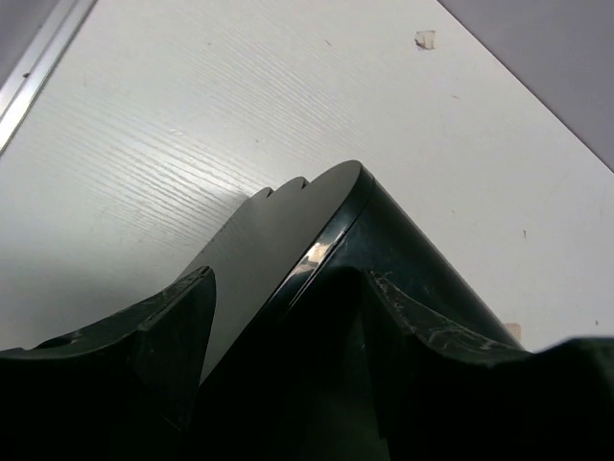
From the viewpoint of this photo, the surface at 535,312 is 0.482 m away.
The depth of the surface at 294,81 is 0.339 m.
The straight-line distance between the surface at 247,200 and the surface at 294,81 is 0.120 m.
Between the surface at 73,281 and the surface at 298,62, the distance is 0.260 m.
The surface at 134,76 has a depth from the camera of 0.285 m.
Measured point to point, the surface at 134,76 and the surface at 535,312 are 0.523 m apart.
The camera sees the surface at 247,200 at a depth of 0.312 m.
